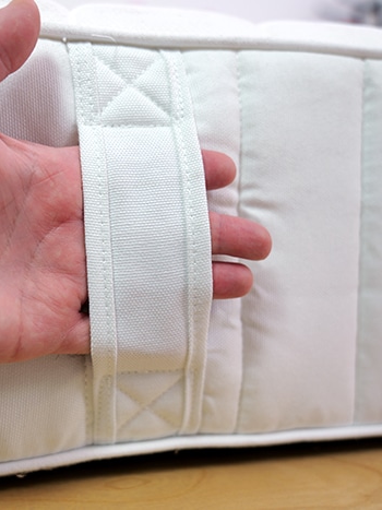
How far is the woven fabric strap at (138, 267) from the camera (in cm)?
21.1
